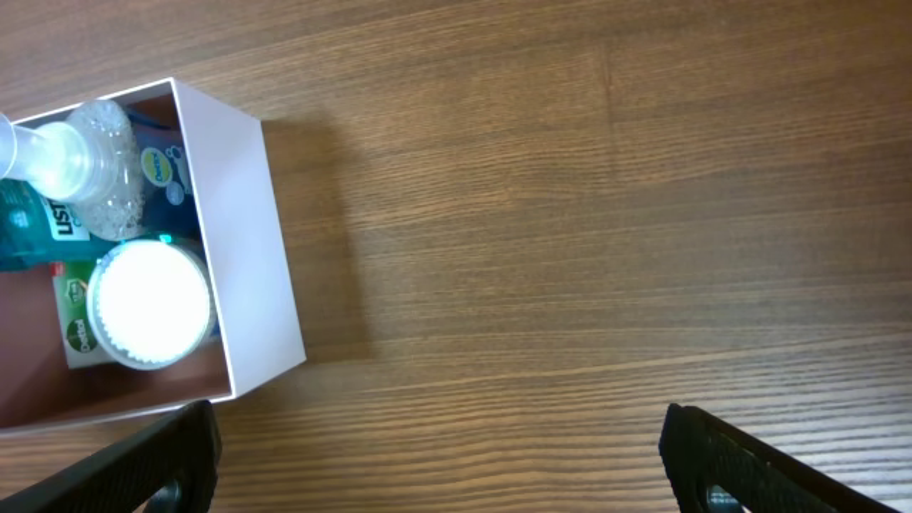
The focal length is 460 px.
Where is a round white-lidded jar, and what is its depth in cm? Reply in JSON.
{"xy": [150, 304], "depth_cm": 28.4}
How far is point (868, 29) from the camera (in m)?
0.295
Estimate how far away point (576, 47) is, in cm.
32.2
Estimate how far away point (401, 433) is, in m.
0.346
